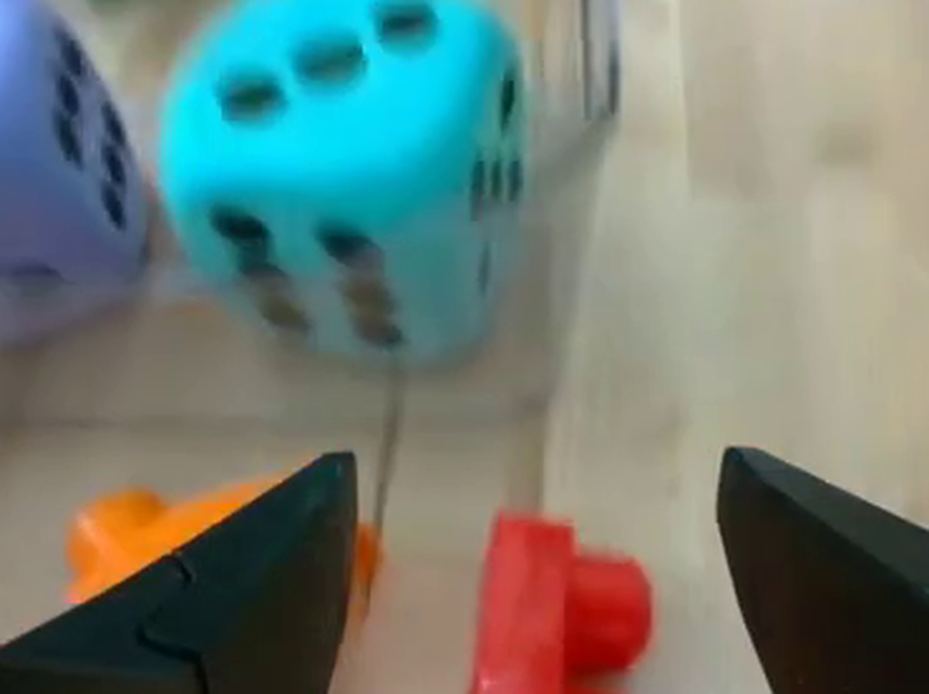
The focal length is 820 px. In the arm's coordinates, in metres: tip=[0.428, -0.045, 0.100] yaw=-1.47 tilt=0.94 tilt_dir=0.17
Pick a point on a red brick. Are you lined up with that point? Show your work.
Red brick: at (555, 649)
Spot straight below the gripper: (550, 630)
Gap right in the picture ≈ 0.001 m
Gap up in the picture ≈ -0.004 m
Picture right, in the arm's axes = (cos(yaw), sin(yaw)) = (cos(-1.47), sin(-1.47)) = (0.101, -0.995)
Picture up, in the arm's axes = (-sin(yaw), cos(yaw)) = (0.995, 0.101)
Move = gap right · picture right + gap up · picture up = 0.001 · (0.101, -0.995) + (-0.004) · (0.995, 0.101) = (-0.004, -0.001) m
Target = tip + move = (0.428, -0.045) + (-0.004, -0.001) = (0.424, -0.046) m
Length of the move = √((-0.004)² + (-0.001)²) = 0.004 m
Lined up (within 0.02 m)? 0.004 < 0.02, so yes
